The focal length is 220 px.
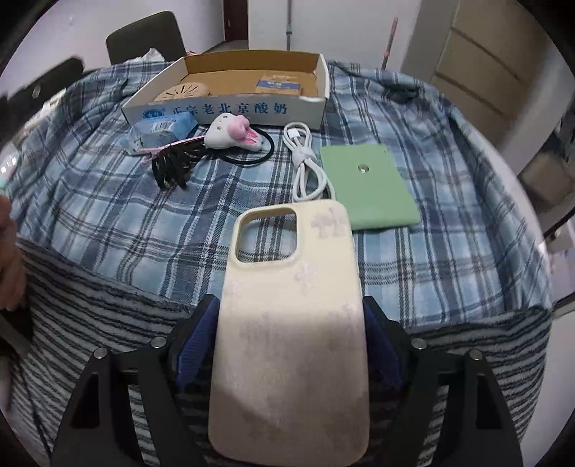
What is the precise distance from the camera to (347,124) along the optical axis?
22.0cm

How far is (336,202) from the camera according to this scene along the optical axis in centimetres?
13.6

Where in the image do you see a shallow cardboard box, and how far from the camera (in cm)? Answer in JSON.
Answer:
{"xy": [230, 108], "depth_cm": 18.8}

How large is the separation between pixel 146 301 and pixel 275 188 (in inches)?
4.90

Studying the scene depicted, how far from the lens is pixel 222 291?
0.114 meters

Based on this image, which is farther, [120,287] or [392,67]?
[392,67]

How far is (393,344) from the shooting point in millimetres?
72

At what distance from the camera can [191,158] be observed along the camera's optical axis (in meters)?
0.168

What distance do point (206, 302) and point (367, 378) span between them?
0.086 metres

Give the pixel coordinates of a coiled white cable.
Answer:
(305,169)

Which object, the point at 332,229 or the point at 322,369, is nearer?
the point at 322,369

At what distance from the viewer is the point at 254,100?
0.587 ft

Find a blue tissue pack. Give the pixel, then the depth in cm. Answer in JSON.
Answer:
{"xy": [162, 131], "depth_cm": 16.9}

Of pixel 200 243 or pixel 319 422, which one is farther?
pixel 200 243

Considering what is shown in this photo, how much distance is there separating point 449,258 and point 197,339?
193mm

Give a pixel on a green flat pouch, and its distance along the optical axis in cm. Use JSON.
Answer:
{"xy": [369, 190], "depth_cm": 16.2}

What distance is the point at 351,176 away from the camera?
17.1 centimetres

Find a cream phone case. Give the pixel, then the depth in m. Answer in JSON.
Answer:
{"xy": [290, 323], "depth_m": 0.100}

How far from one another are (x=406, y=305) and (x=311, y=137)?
0.170 metres

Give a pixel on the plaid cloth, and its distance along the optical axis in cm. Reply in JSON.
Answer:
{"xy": [108, 201], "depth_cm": 16.1}

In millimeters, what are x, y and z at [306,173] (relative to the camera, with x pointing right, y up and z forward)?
(15, 51, 166)

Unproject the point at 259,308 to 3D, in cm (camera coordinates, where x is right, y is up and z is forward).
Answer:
(-1.3, -3.4, 10.7)

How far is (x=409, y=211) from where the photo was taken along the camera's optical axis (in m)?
0.150
